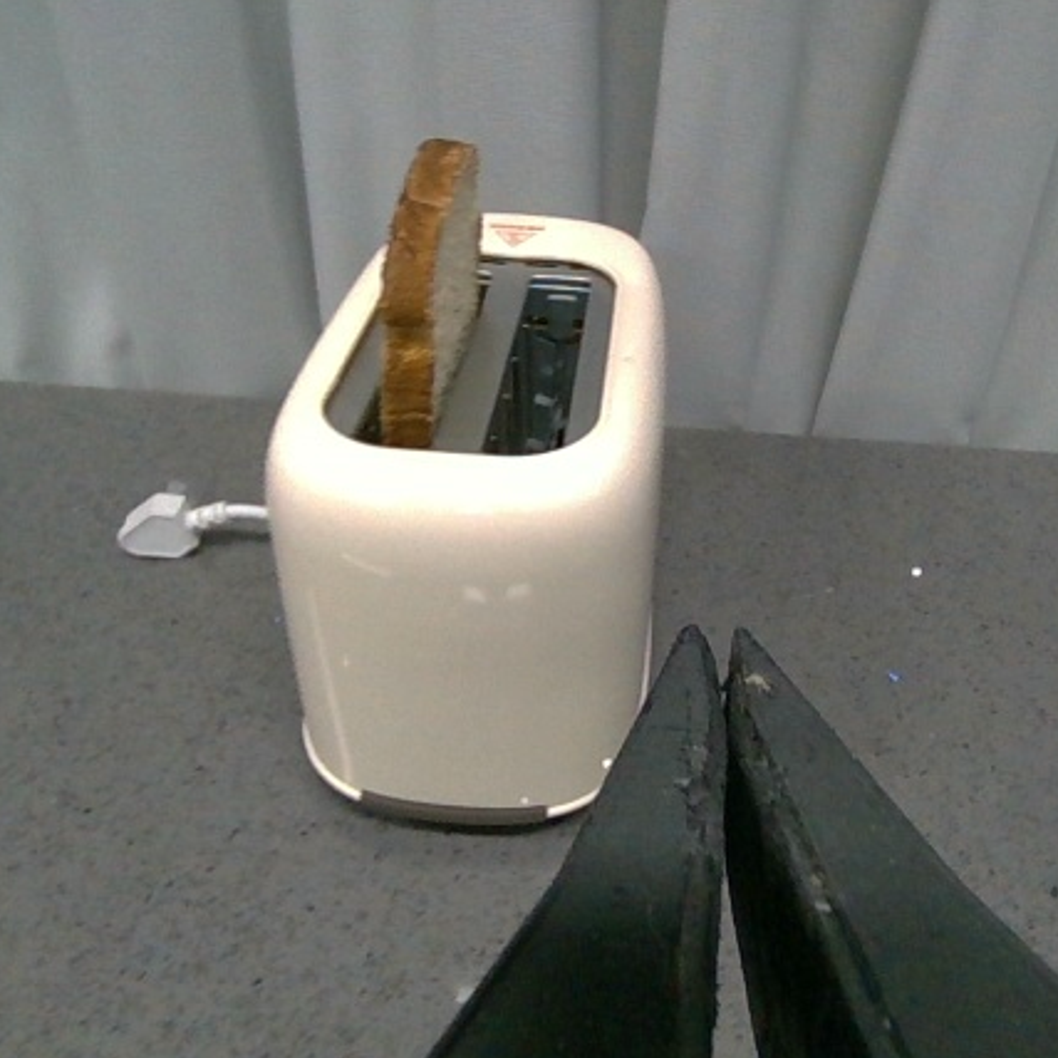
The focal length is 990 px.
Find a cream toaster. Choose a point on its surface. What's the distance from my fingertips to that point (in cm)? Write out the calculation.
Where the fingertips would meet: at (710, 662), depth ≈ 10.2 cm
Cream toaster: at (467, 578), depth ≈ 30.2 cm
Forward = object depth − fingertip depth = 30.2 − 10.2 = 20.0 cm
Right of the fingertips ≈ -5.4 cm
Down from the fingertips ≈ 1.1 cm
Distance = √(forward² + right² + down²) = √(20.0² + (-5.4)² + 1.1²) = 20.7 cm
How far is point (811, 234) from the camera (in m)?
0.558
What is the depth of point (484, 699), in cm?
33.2
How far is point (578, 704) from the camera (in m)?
0.343
